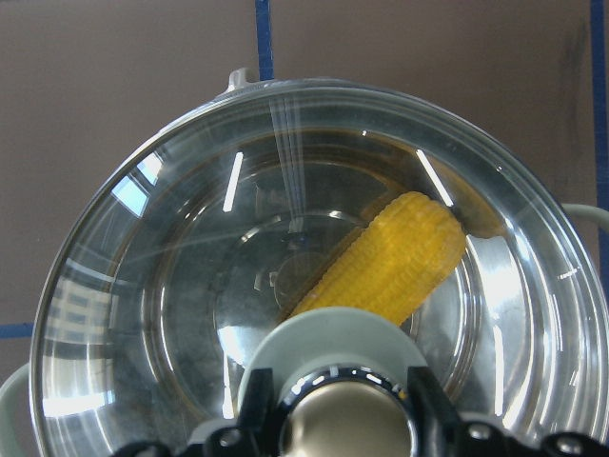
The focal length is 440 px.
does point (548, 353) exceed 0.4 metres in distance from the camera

no

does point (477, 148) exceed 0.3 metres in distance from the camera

no

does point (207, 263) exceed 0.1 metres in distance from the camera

yes

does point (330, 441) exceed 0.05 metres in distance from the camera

yes

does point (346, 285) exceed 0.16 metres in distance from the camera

yes

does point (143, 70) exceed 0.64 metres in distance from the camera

no

